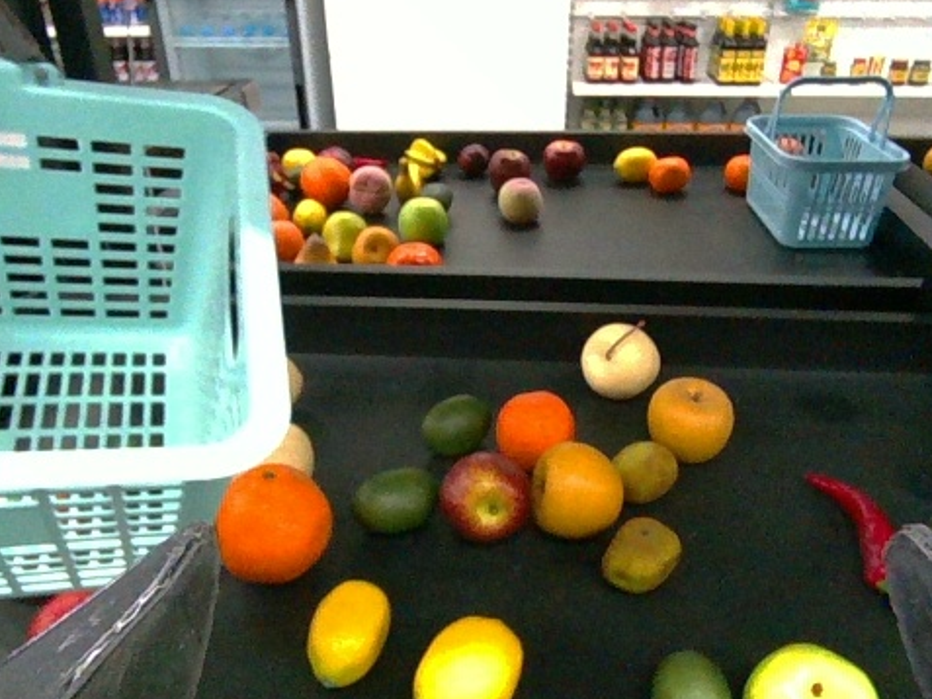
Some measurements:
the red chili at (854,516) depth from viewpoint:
0.713 meters
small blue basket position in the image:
(825,174)
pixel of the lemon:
(467,674)
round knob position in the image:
Not visible
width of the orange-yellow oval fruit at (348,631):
0.058 meters
